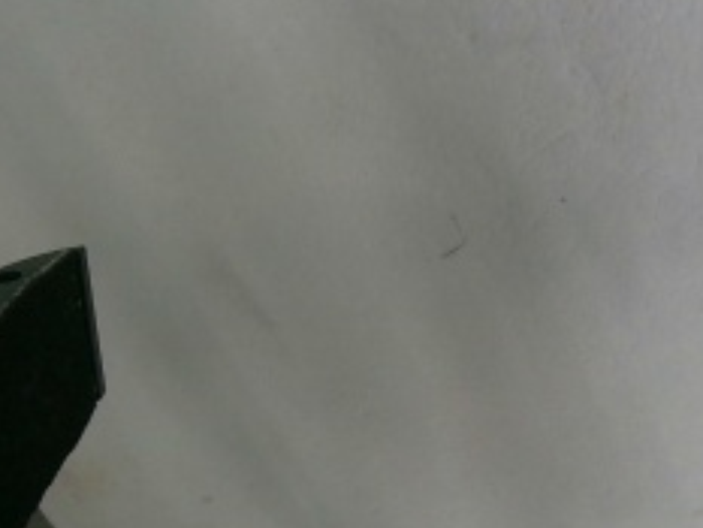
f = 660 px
How far is the surface at (167, 435) from me, looking through this camera (centimetres)?
Answer: 13.1cm.
How far is the surface at (553, 345) from me, looking through this camera (centimetres)?
Answer: 13.1cm.
How far is the surface at (104, 508) from me, looking through this camera (centimetres)?
Answer: 13.5cm.
How far is the surface at (315, 233) from me, looking through this camera (centimetres)?
Answer: 12.2cm.
How far is the surface at (191, 28) from me, looking through this camera (centimetres)?
Answer: 11.0cm.
